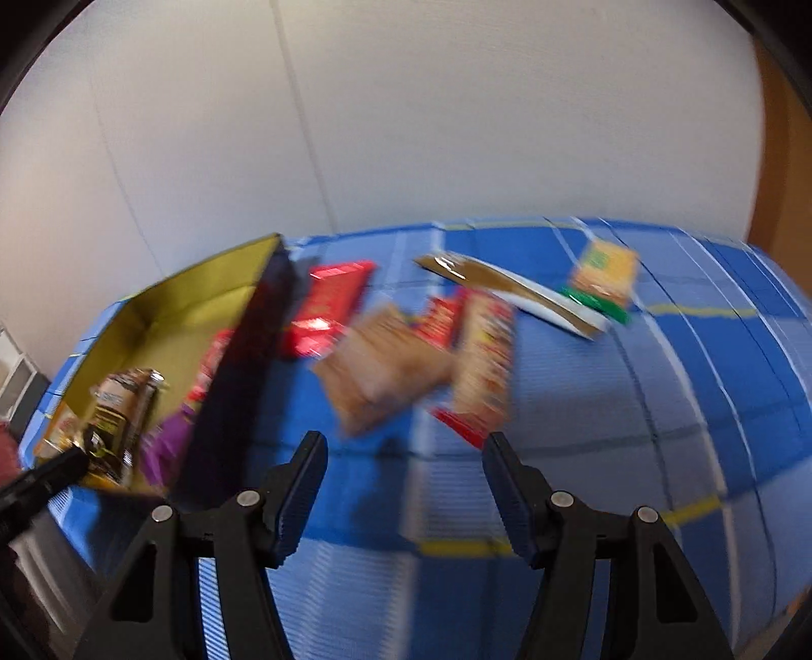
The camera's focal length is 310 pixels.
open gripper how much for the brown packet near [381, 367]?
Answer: 0.060 metres
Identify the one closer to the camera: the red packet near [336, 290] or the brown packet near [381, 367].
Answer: the brown packet
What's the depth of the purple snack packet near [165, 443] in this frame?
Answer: 0.140 metres
